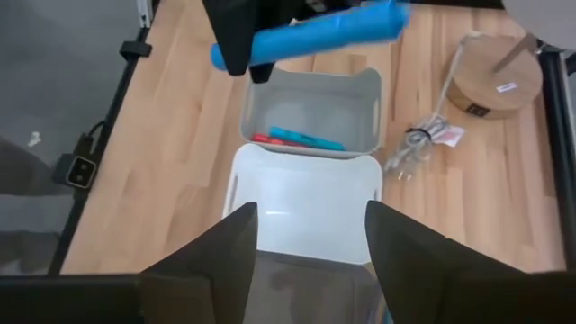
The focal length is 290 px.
Find the distance between the spot at pixel (x=460, y=58) and the spot at pixel (x=238, y=304). Report lengths in cm. 54.2
Depth estimate for the spot at pixel (x=91, y=40), please. Report lengths in cm. 166.8
Looking at this photo, what's the depth of the spot at pixel (x=283, y=200) in cm? 44.9
Need to know the nearer one: the spot at pixel (x=20, y=82) or the spot at pixel (x=517, y=174). spot at pixel (x=517, y=174)
Quick check: how far is the spot at pixel (x=91, y=40) from the spot at pixel (x=20, y=82) in cm? 44.2
Please report the distance between the lens and the spot at pixel (x=460, y=58). Report lengths in cm. 47.6
